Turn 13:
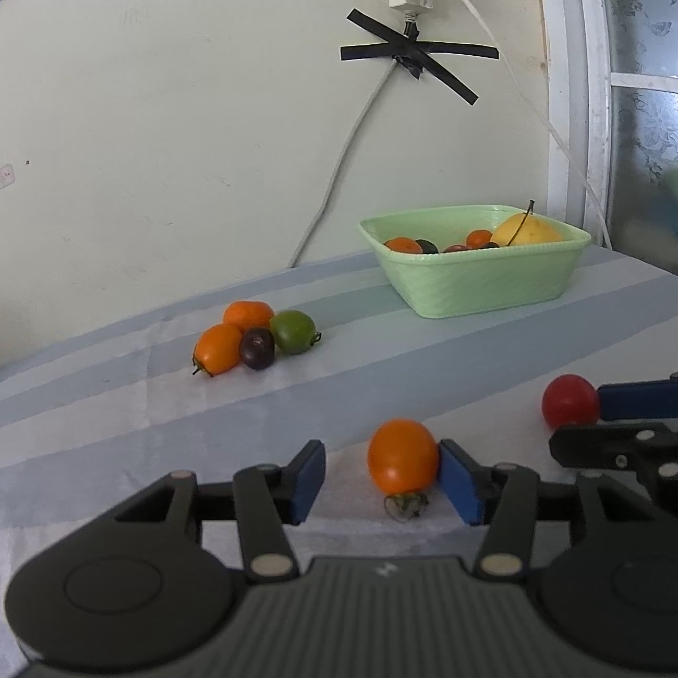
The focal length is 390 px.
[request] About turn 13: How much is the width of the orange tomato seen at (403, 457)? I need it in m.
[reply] 0.027 meters.
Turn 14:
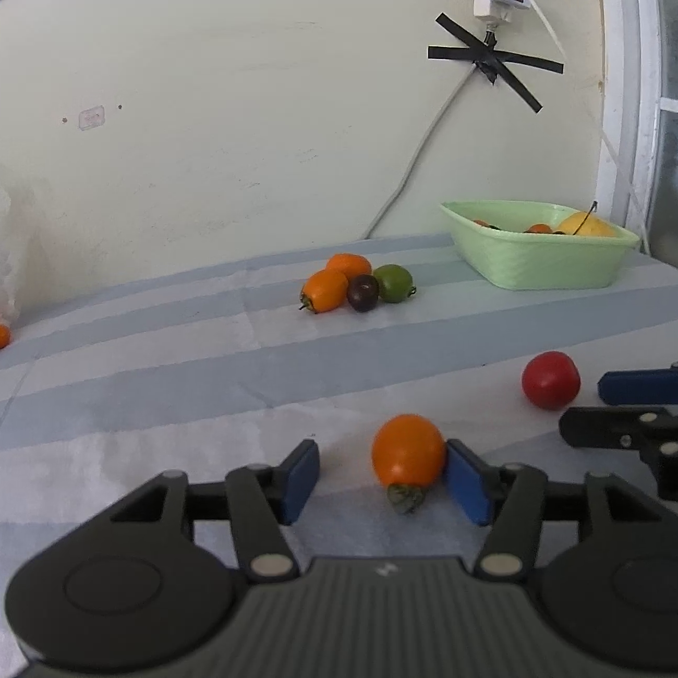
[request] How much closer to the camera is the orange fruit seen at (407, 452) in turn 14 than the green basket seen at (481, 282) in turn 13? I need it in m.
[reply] 0.121 meters.
